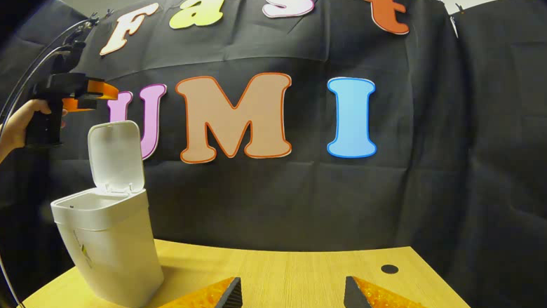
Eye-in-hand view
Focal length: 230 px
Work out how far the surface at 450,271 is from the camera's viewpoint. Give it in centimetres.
65.5 cm
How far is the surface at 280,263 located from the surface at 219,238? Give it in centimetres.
25.8 cm
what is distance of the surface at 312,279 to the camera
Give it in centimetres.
54.6 cm
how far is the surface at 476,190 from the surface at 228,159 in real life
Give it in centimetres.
95.7 cm
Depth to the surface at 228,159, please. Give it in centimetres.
76.0 cm
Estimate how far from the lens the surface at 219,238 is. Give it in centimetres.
77.3 cm
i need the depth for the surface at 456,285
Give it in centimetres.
60.0 cm
